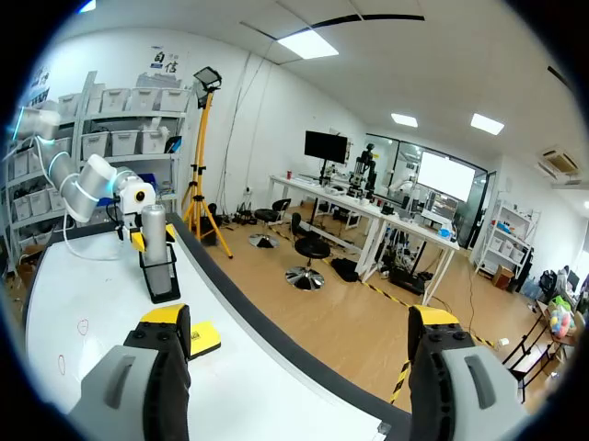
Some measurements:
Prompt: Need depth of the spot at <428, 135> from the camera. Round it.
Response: Relative to the camera, the spot at <428, 135> sits at a depth of 4.1 m.

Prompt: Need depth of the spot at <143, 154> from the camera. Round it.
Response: Relative to the camera, the spot at <143, 154> sits at a depth of 1.2 m.

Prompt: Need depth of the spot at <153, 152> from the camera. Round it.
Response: Relative to the camera, the spot at <153, 152> sits at a depth of 1.3 m.

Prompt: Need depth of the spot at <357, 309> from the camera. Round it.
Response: Relative to the camera, the spot at <357, 309> sits at a depth of 1.5 m.

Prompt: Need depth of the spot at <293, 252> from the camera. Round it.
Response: Relative to the camera, the spot at <293, 252> sits at a depth of 2.3 m.

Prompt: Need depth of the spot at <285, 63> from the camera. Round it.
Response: Relative to the camera, the spot at <285, 63> sits at a depth of 2.5 m.

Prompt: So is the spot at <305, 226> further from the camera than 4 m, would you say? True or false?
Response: false

